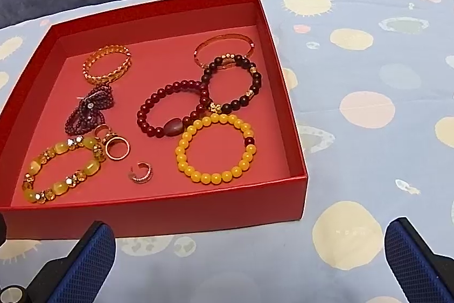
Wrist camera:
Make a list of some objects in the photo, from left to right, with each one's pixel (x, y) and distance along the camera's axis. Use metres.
- dark bow hair tie: [88, 115]; 0.280 m
- dark red bead bracelet: [175, 126]; 0.263 m
- black bead bracelet: [242, 61]; 0.310 m
- yellow bead bracelet: [244, 164]; 0.234 m

